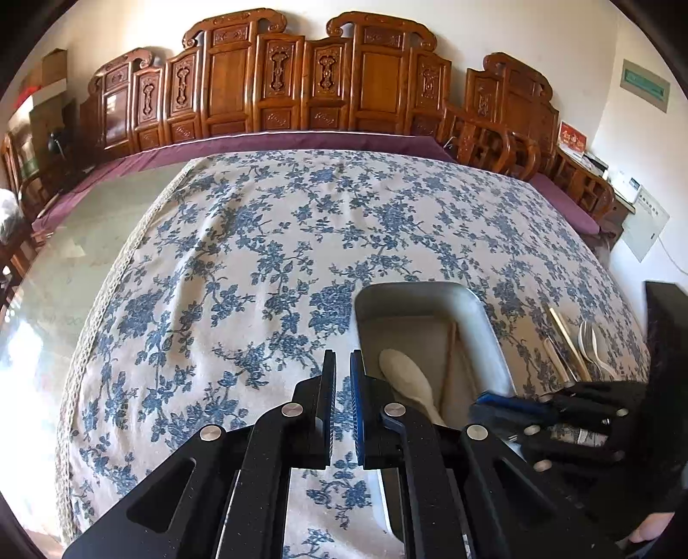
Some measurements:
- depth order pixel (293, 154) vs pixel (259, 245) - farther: Pixel (293, 154)
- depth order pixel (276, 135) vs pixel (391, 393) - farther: Pixel (276, 135)
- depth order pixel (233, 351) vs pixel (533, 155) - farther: Pixel (533, 155)
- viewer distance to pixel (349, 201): 412 mm
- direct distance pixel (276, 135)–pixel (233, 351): 1058 mm
